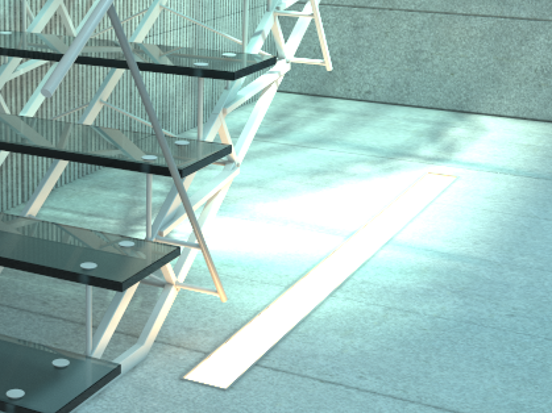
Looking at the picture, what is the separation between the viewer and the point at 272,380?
7.90ft

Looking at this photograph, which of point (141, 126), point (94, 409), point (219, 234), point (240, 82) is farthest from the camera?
point (141, 126)

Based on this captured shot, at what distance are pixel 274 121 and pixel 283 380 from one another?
2.32 meters

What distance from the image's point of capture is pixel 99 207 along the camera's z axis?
3.46 m

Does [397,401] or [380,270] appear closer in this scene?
[397,401]

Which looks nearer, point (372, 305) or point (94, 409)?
point (94, 409)

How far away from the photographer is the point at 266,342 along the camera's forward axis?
259 cm

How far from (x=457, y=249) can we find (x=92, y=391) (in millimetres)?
1420

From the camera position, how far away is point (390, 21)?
4913mm

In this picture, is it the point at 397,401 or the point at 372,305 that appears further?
the point at 372,305

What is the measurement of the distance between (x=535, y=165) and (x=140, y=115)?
1.36 meters

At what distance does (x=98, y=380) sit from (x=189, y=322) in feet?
1.88

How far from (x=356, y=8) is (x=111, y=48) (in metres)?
2.40

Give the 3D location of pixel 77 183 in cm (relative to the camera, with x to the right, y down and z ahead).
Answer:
(-63, -7, 369)

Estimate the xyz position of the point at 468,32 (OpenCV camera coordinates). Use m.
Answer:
(0.77, -0.71, 4.80)

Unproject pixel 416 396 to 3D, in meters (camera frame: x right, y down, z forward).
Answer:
(0.27, 0.37, 2.38)

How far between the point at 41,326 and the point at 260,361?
1.63 feet

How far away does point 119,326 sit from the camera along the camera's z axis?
2.62m

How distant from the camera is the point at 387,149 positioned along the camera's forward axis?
4.27m

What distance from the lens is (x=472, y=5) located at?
4770mm

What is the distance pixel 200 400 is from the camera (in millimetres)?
2305

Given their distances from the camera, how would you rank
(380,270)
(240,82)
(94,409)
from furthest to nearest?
1. (380,270)
2. (240,82)
3. (94,409)

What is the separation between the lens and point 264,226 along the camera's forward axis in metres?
3.35
